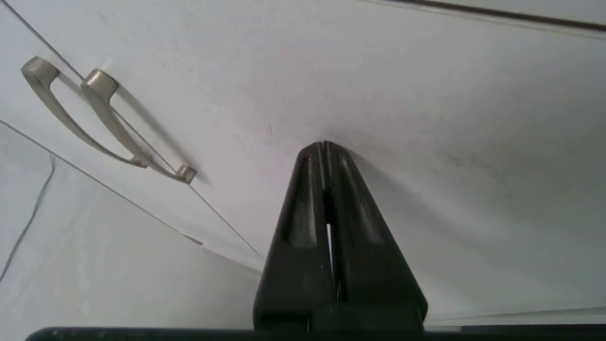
The distance between the lens and point (231,266) is 84.5 cm.
Measured in 3D, the distance from point (339,131) to point (233,111) is 6.3 cm.
The estimated depth of point (339,131) from the camera is 14.2 cm.
